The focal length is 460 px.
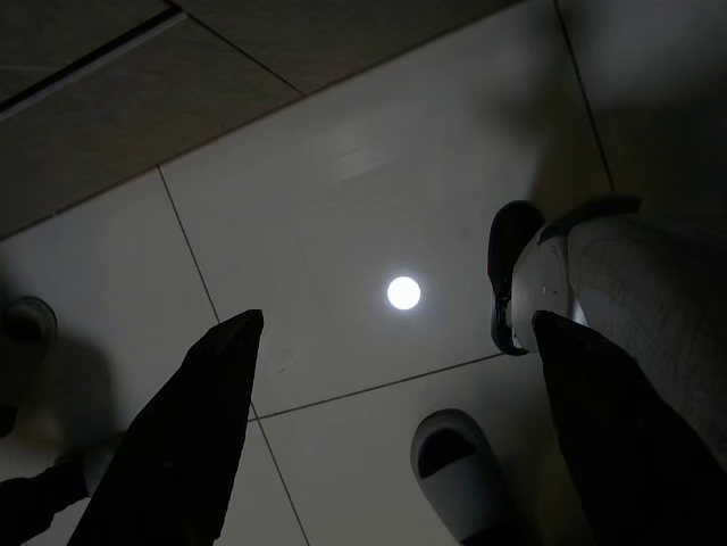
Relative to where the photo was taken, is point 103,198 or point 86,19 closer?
point 86,19

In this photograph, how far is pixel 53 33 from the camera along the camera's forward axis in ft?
0.936

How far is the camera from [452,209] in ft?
1.834

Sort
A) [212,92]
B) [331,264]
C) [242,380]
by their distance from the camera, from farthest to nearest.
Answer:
[331,264] > [212,92] > [242,380]

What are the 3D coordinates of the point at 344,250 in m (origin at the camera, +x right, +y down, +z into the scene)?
(-0.020, -0.035, 0.595)

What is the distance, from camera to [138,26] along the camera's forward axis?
1.019 feet

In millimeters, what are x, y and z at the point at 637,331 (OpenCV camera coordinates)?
(93, 18, 147)

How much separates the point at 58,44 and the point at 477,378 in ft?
1.796

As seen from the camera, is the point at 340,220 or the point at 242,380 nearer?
the point at 242,380

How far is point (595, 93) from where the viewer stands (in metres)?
0.529

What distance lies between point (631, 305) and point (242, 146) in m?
0.515

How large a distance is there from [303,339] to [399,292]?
0.520ft

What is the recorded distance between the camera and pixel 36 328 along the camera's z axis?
69.2 centimetres

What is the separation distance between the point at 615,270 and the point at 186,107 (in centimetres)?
43.7

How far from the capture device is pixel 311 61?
45.2 cm

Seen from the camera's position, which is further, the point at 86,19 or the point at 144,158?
the point at 144,158

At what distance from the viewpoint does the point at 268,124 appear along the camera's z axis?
21.81 inches

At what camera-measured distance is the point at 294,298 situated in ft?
2.068

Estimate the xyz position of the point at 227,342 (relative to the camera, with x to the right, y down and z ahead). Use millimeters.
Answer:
(-26, 13, 88)

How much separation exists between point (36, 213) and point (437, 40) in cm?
57.2

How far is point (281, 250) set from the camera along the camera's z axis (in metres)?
0.611

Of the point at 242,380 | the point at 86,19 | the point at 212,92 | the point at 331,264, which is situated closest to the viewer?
the point at 242,380

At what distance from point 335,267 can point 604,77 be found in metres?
0.404
